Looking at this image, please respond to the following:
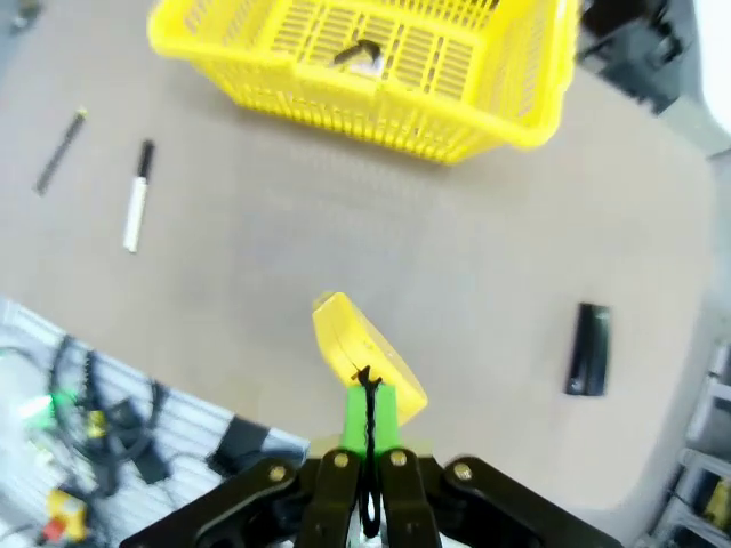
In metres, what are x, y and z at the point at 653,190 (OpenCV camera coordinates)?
(0.422, -0.136, 0.494)

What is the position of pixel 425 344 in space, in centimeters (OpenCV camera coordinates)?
(6.8, 7.1, 47.0)

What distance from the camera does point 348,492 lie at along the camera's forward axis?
0.282 ft

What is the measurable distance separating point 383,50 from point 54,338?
2.286 feet

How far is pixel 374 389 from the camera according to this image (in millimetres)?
136

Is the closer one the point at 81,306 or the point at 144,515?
the point at 81,306

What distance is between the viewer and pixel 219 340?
1.496ft

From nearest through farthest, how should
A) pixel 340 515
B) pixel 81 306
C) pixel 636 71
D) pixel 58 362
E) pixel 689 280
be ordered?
1. pixel 340 515
2. pixel 81 306
3. pixel 689 280
4. pixel 58 362
5. pixel 636 71

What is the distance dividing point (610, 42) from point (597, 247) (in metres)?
1.209

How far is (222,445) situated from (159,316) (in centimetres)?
25.2

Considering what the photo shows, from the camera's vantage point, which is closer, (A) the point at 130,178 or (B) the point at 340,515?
(B) the point at 340,515

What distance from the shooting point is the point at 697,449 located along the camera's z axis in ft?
4.472

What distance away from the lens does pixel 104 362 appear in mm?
587

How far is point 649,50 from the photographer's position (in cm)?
99.5

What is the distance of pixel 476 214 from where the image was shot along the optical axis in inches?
18.68

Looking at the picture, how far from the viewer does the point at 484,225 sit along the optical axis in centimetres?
47.5

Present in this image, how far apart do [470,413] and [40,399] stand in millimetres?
685

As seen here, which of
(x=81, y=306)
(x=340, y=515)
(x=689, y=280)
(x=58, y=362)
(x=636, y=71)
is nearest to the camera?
(x=340, y=515)

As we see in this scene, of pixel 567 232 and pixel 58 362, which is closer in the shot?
pixel 567 232

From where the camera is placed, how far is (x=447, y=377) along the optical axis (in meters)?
0.471

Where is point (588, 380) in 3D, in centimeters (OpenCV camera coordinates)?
(26.6, 11.7, 43.7)

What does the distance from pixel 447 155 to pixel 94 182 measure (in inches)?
17.38

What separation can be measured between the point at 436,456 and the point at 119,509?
22.96 inches
